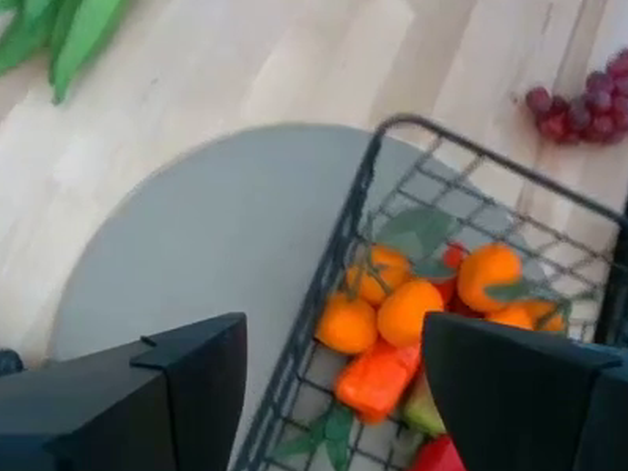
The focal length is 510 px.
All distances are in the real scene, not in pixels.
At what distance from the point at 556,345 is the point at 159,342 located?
0.191 feet

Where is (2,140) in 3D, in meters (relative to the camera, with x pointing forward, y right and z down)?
(0.351, -0.223, -0.068)

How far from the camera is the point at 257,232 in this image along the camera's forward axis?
1.237ft

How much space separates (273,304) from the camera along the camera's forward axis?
1.191ft

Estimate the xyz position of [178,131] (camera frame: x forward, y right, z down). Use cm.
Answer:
(38.7, -10.4, -7.9)

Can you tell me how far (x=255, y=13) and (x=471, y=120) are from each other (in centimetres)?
20.8

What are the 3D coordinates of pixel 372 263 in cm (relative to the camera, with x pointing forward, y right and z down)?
(33.3, 3.7, 1.9)

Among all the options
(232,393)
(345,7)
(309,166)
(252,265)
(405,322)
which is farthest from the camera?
(345,7)

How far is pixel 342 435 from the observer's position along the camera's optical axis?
313mm

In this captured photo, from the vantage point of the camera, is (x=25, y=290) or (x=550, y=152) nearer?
(x=25, y=290)

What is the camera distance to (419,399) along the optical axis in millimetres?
334

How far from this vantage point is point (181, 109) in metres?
0.393

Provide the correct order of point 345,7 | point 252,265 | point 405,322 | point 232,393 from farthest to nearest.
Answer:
1. point 345,7
2. point 252,265
3. point 405,322
4. point 232,393

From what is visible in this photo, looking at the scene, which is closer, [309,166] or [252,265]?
[252,265]

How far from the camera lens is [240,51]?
421 millimetres

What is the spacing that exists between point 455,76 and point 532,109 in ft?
0.237

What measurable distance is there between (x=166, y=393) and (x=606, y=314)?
17.91 inches

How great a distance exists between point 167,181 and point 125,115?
63mm

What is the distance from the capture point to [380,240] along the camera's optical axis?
335 mm

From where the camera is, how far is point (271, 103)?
0.414m

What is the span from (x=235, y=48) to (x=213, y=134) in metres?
0.082

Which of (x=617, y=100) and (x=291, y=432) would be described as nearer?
(x=291, y=432)

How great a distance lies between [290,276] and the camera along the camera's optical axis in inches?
14.69
